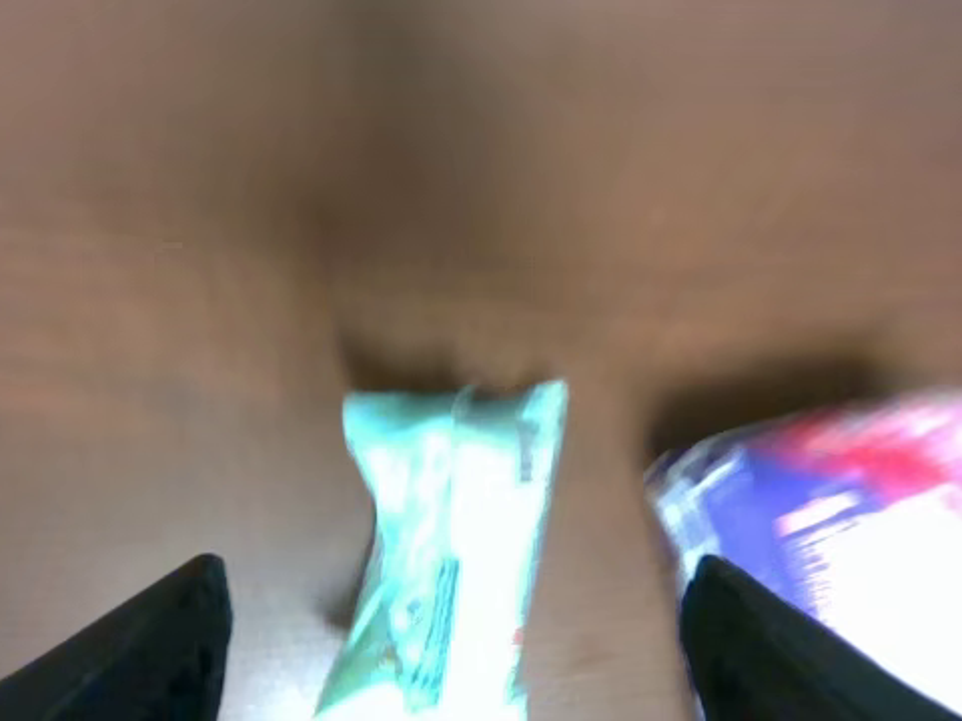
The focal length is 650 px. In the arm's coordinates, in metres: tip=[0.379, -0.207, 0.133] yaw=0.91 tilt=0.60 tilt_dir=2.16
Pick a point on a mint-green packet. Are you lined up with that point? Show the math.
Mint-green packet: pixel (453, 451)
Where the gripper would land if it went straight down: (376, 503)
Error right in the picture ≈ 0.021 m
Error up in the picture ≈ 0.017 m
Picture right, in the arm's axes = (cos(yaw), sin(yaw)) = (cos(0.91), sin(0.91)) = (0.614, 0.790)
Picture up, in the arm's axes = (-sin(yaw), cos(yaw)) = (-0.790, 0.614)
Move = error right * picture right + error up * picture up = 0.021 * (0.614, 0.790) + 0.017 * (-0.790, 0.614) = (-0.001, 0.027) m
Goal = tip + move = (0.379, -0.207) + (-0.001, 0.027) = (0.378, -0.180) m
Distance to move = sqrt((-0.001)^2 + 0.027^2) = 0.027 m
Lined up (within 0.02 m)? 0.027 >= 0.02, so no
